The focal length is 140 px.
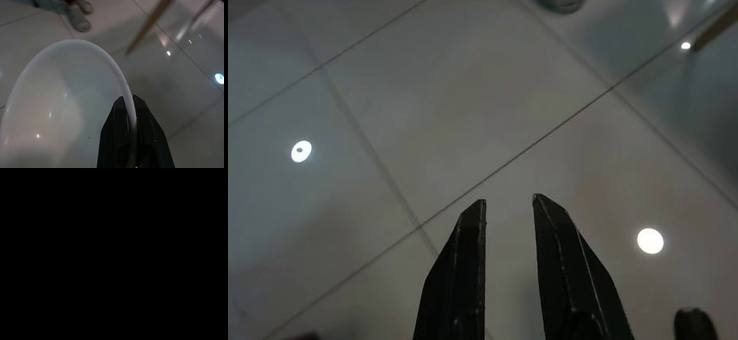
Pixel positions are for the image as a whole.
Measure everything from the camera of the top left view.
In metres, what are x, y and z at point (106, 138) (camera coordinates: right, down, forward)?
(-0.003, 0.028, 0.070)

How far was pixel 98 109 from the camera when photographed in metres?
0.13

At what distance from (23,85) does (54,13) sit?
1001 mm

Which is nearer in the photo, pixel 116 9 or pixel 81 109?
pixel 81 109

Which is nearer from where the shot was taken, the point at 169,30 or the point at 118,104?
the point at 118,104

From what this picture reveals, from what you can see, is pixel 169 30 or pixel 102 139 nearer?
pixel 102 139

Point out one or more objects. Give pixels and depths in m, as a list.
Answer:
- bowl (62, 105): 0.148 m

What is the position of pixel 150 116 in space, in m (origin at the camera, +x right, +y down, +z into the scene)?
(0.021, 0.019, 0.077)

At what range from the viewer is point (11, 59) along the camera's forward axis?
0.83 meters

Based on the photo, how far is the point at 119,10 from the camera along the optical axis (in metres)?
1.01

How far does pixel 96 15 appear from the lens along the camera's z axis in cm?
98.3

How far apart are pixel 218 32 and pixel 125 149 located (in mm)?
1221

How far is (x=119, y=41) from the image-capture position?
89.2 cm

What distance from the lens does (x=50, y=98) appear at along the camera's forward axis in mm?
150

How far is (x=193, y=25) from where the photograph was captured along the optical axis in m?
0.99

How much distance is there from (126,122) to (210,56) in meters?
1.05

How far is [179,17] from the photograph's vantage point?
3.339 ft

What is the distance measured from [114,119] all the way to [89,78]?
67 mm
